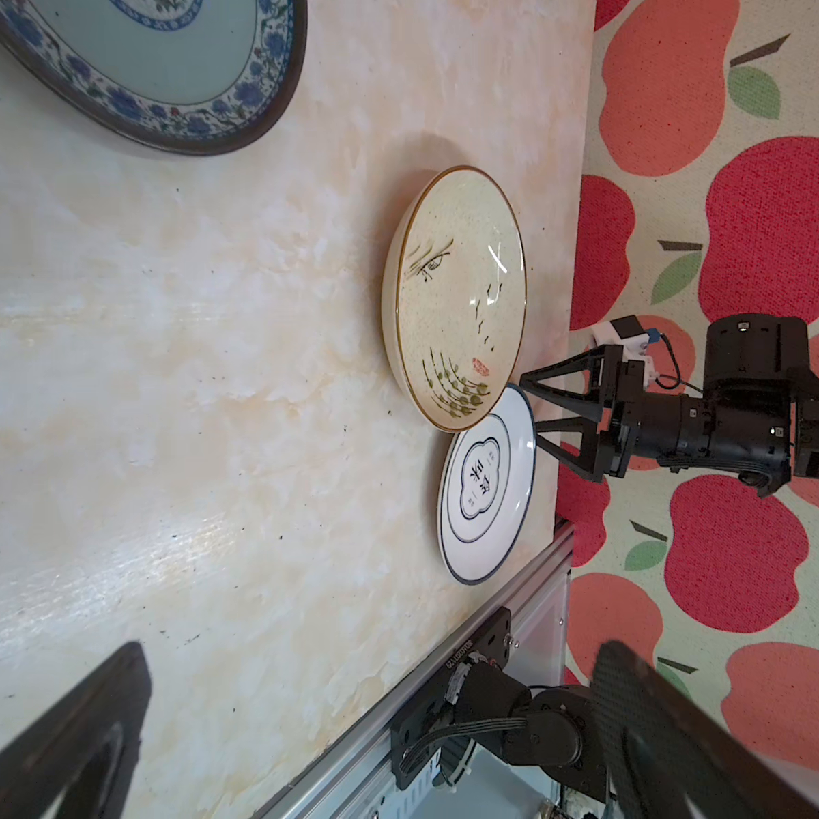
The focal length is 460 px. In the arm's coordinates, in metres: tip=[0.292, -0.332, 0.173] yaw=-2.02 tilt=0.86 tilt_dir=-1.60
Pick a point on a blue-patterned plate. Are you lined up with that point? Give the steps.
Blue-patterned plate: pixel (185, 72)
Spot straight below the gripper: (101, 485)
Offset right in the image ≈ 0.044 m
Offset up in the image ≈ 0.168 m
Image right, in the arm's axes = (cos(yaw), sin(yaw)) = (cos(-2.02), sin(-2.02)) = (-0.434, -0.901)
Image up, in the arm's axes = (-sin(yaw), cos(yaw)) = (0.901, -0.434)
Move = offset right × image right + offset up × image up = 0.044 × (-0.434, -0.901) + 0.168 × (0.901, -0.434) = (0.132, -0.113) m
Goal = tip + move = (0.292, -0.332) + (0.132, -0.113) = (0.424, -0.445) m
Length of the move = √(0.132² + (-0.113)²) = 0.174 m
Lined up (within 0.02 m)? 0.174 ≥ 0.02, so no
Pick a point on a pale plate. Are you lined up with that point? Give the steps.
Pale plate: pixel (485, 496)
Spot straight below the gripper: (101, 485)
Offset right in the image ≈ 0.327 m
Offset up in the image ≈ -0.089 m
Image right, in the arm's axes = (cos(yaw), sin(yaw)) = (cos(-2.02), sin(-2.02)) = (-0.434, -0.901)
Image up, in the arm's axes = (-sin(yaw), cos(yaw)) = (0.901, -0.434)
Move = offset right × image right + offset up × image up = 0.327 × (-0.434, -0.901) + (-0.089) × (0.901, -0.434) = (-0.222, -0.256) m
Goal = tip + move = (0.292, -0.332) + (-0.222, -0.256) = (0.070, -0.588) m
Length of the move = √((-0.222)² + (-0.256)²) = 0.339 m
Lined up (within 0.02 m)? 0.339 ≥ 0.02, so no
